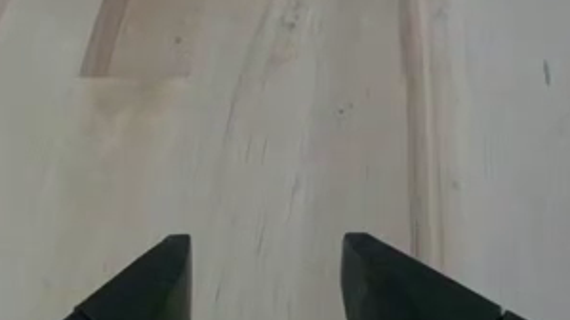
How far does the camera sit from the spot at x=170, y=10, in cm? 23.5 cm
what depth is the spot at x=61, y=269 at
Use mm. 184 mm
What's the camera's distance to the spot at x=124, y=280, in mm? 82 mm
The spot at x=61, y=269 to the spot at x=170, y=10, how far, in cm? 10.8 cm
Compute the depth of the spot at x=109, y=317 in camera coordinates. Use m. 0.071 m
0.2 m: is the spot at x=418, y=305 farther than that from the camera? nope
